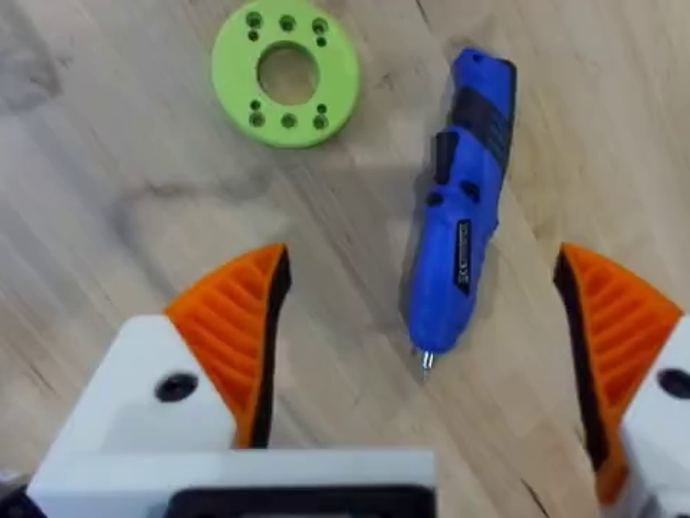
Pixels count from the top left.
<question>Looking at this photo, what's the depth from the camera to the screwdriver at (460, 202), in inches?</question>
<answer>I'd say 13.4in.</answer>
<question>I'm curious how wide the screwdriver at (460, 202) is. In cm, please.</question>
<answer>Around 5.3cm across.</answer>
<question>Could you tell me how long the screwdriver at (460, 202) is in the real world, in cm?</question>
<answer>I'd say 22.7cm.</answer>
